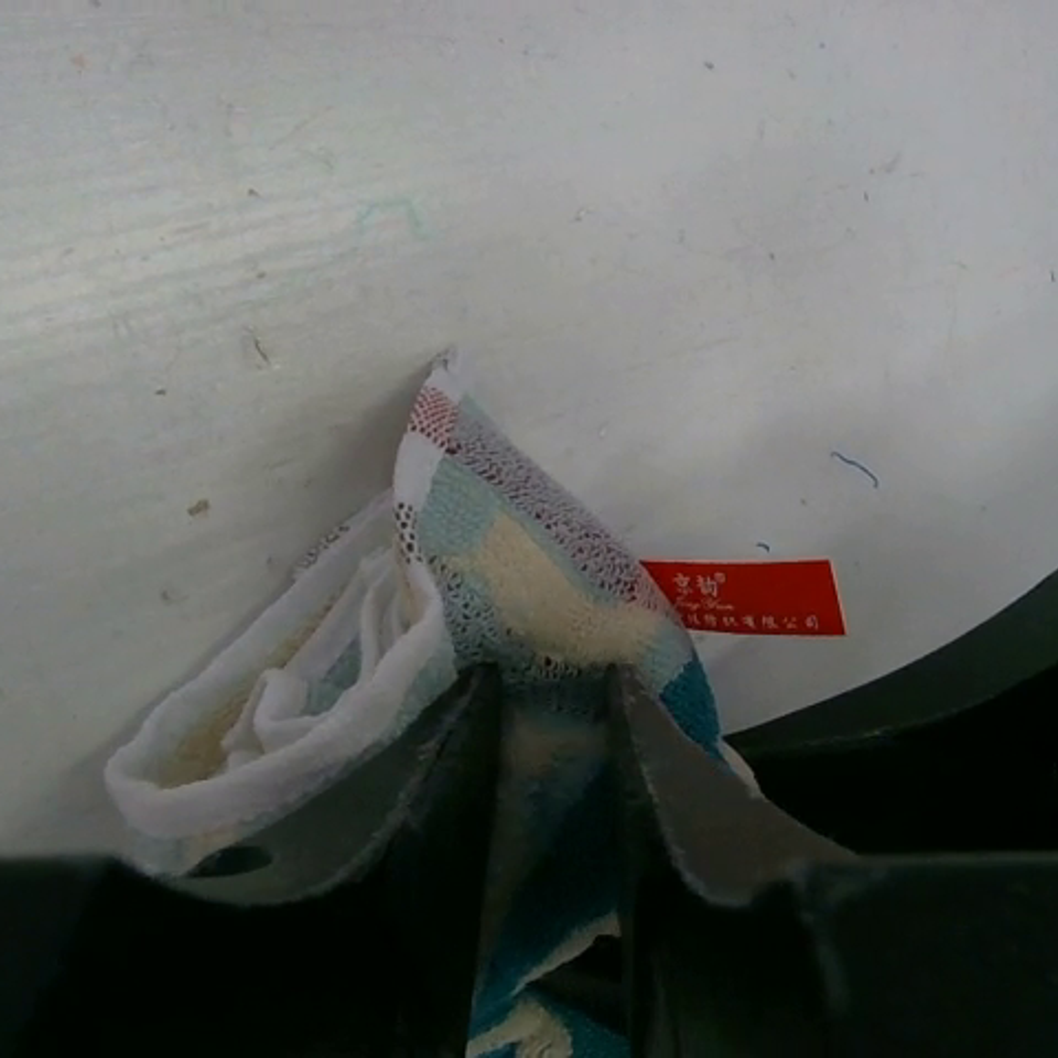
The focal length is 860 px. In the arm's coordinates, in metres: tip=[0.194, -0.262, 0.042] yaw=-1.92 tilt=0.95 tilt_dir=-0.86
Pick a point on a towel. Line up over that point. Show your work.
Towel: at (477, 563)
Spot straight below the gripper: (553, 677)
Offset right in the picture ≈ -0.015 m
Offset up in the picture ≈ 0.021 m
Picture right, in the arm's axes = (cos(yaw), sin(yaw)) = (cos(-1.92), sin(-1.92)) = (-0.342, -0.940)
Picture up, in the arm's axes = (-sin(yaw), cos(yaw)) = (0.940, -0.342)
Move = offset right * picture right + offset up * picture up = -0.015 * (-0.342, -0.940) + 0.021 * (0.940, -0.342) = (0.025, 0.007) m
New position = tip + move = (0.194, -0.262) + (0.025, 0.007) = (0.219, -0.255) m
Length of the move = sqrt(0.025^2 + 0.007^2) = 0.026 m
Lined up to begin with (within 0.02 m)? 0.026 >= 0.02, so no
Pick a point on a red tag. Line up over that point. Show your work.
Red tag: at (721, 596)
Spot straight below the gripper: (553, 677)
Offset right in the picture ≈ 0.032 m
Offset up in the picture ≈ 0.014 m
Picture right, in the arm's axes = (cos(yaw), sin(yaw)) = (cos(-1.92), sin(-1.92)) = (-0.342, -0.940)
Picture up, in the arm's axes = (-sin(yaw), cos(yaw)) = (0.940, -0.342)
Move = offset right * picture right + offset up * picture up = 0.032 * (-0.342, -0.940) + 0.014 * (0.940, -0.342) = (0.002, -0.035) m
New position = tip + move = (0.194, -0.262) + (0.002, -0.035) = (0.196, -0.297) m
Length of the move = sqrt(0.002^2 + (-0.035)^2) = 0.035 m
Lined up to begin with (within 0.02 m)? 0.035 >= 0.02, so no
